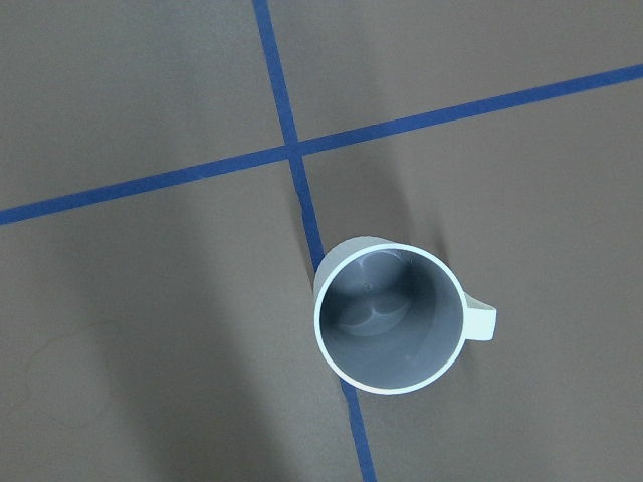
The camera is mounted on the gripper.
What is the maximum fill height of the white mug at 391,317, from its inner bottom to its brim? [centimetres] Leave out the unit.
9
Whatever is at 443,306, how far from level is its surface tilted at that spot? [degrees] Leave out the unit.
87
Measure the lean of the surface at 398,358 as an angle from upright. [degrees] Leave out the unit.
1
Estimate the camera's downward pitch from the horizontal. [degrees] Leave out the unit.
84
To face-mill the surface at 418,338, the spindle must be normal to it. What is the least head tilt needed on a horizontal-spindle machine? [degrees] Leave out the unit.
2
